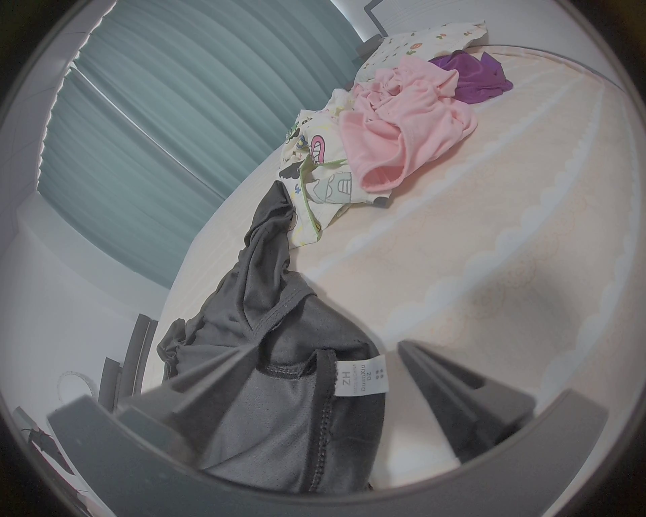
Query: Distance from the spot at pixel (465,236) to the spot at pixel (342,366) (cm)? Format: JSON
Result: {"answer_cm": 11.6}
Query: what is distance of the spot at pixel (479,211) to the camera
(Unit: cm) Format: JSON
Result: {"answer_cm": 9.8}
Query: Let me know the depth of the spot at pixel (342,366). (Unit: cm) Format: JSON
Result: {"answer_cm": 9.1}
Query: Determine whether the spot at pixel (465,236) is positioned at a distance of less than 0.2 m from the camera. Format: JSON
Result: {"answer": true}
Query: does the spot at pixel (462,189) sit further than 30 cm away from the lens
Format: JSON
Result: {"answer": false}
